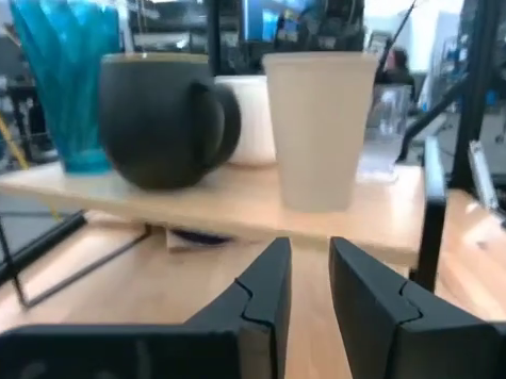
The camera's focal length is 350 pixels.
**Question:** Moving forward 3 inches along where it's aimed, does the hand stay short of the beige cup at (320, 80)? Return a boolean.
**Answer:** True

**Question:** How far would my fingertips travel in a straight line to get to the teal tumbler, in inches?
**Answer:** 12.9 inches

**Question:** wrist view, fingers at the beige cup at (320, 80), up or down?
**Answer:** Up

**Question:** How far do I need to slide sideways to line up with the beige cup at (320, 80), in inches?
**Answer:** Right: 0.6 inches

